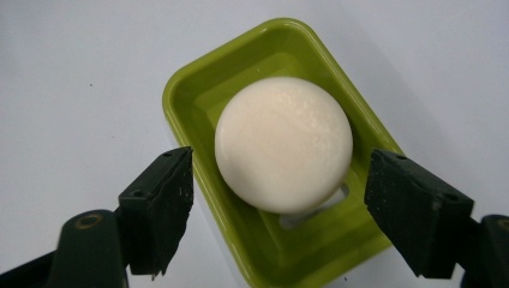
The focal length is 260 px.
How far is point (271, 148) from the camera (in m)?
0.12
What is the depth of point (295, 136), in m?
0.12
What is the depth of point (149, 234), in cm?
6.4
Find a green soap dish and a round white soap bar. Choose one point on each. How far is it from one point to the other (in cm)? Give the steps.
Green soap dish: at (240, 72), depth ≈ 15.8 cm
Round white soap bar: at (283, 143), depth ≈ 11.7 cm
Difference across the image ≈ 4.8 cm
Depth difference = 15.8 - 11.7 = 4.1 cm
Total distance = √(difference across the image² + depth difference²) = √(4.8² + 4.1²) = 6.3 cm
